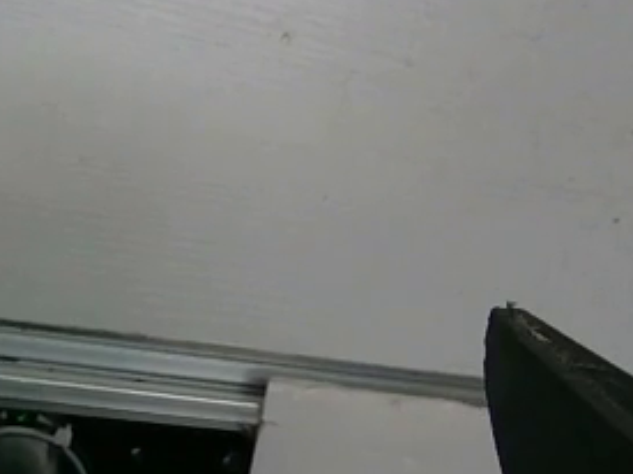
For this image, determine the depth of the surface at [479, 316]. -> It's 41.5 centimeters away.
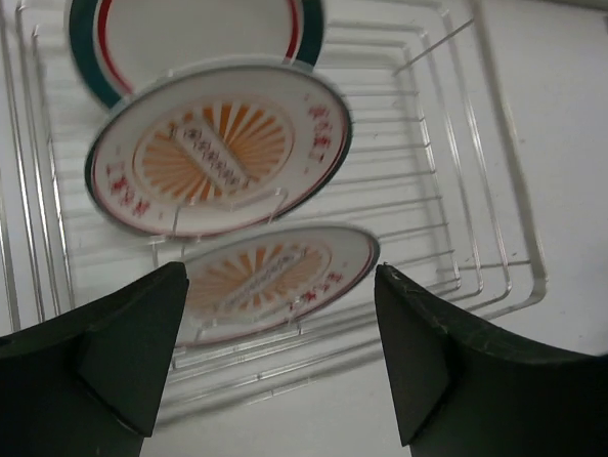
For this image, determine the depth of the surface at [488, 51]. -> It's 53.8 centimeters away.
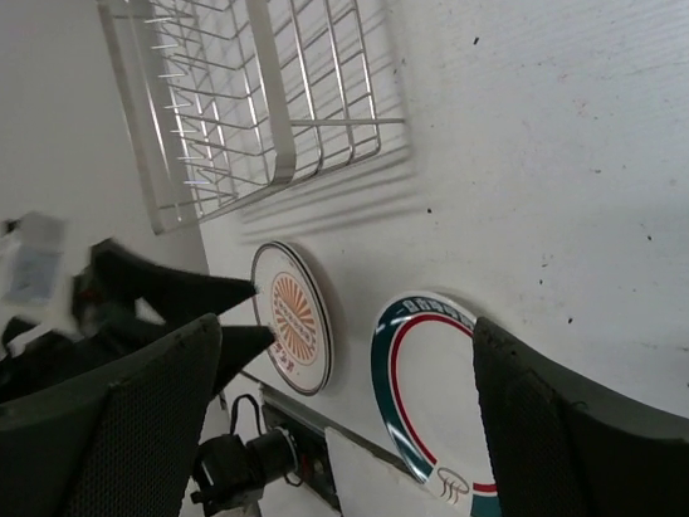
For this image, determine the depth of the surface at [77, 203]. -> It's 82.2 centimeters away.
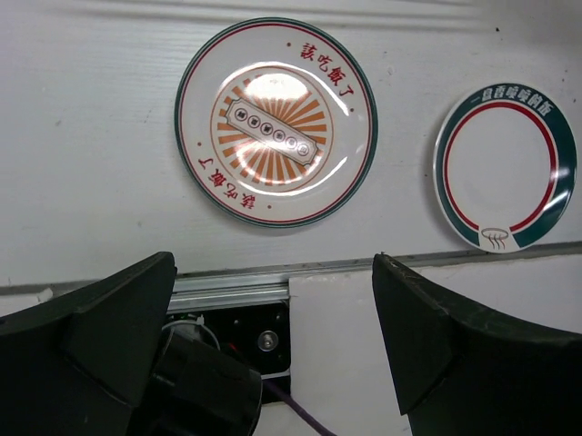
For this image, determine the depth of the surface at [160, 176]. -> It's 31.2 centimeters away.
